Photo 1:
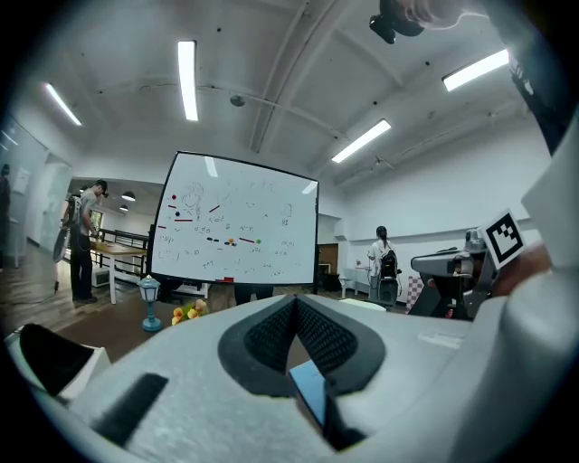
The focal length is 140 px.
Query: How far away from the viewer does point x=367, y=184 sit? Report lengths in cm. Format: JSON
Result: {"value_cm": 326}
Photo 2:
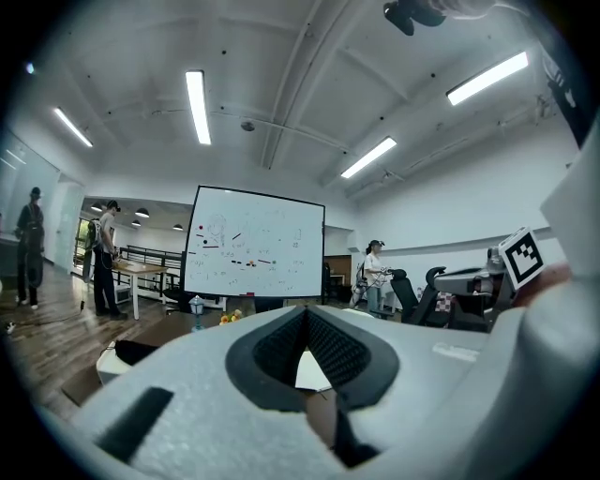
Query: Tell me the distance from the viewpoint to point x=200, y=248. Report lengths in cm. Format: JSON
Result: {"value_cm": 97}
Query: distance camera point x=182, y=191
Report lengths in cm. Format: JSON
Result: {"value_cm": 243}
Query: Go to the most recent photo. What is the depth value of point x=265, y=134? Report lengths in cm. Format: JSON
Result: {"value_cm": 245}
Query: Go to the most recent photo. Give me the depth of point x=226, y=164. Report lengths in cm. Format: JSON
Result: {"value_cm": 287}
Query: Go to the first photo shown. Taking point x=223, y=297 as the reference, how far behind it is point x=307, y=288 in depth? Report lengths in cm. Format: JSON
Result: {"value_cm": 143}
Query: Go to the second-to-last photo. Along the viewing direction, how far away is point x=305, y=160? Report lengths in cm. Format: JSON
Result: {"value_cm": 339}
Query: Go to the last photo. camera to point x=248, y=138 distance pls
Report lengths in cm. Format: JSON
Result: {"value_cm": 253}
